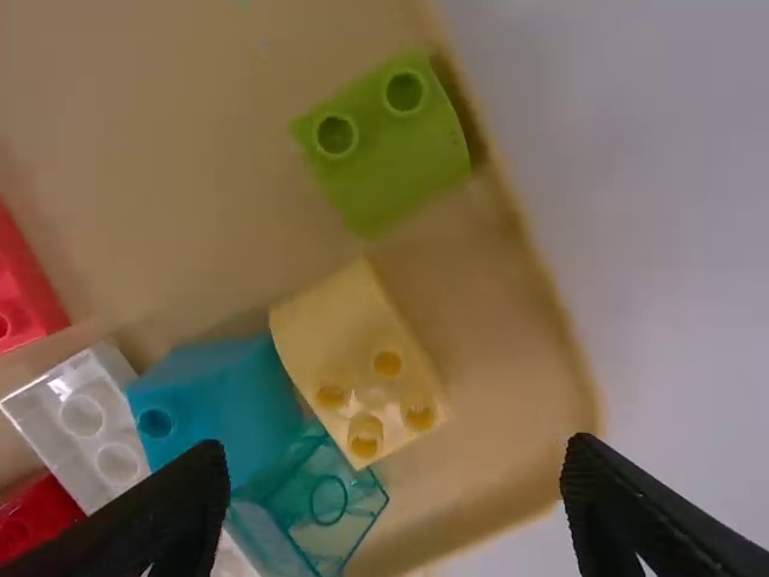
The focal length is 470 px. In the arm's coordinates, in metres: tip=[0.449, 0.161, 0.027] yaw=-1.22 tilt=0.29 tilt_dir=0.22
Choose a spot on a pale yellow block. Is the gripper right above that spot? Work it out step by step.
Pale yellow block: at (343, 349)
Going straight down, the gripper lands at: (392, 403)
Error right in the image ≈ -0.013 m
Error up in the image ≈ 0.015 m
Image right, in the arm's axes = (cos(yaw), sin(yaw)) = (cos(-1.22), sin(-1.22)) = (0.344, -0.939)
Image up, in the arm's axes = (-sin(yaw), cos(yaw)) = (0.939, 0.344)
Move = error right · image right + error up · image up = -0.013 · (0.344, -0.939) + 0.015 · (0.939, 0.344) = (0.010, 0.017) m
Goal = tip + move = (0.449, 0.161) + (0.010, 0.017) = (0.459, 0.178) m
Length of the move = √(0.010² + 0.017²) = 0.01972 m
Lined up (within 0.02 m)? 0.01972 < 0.02, so yes
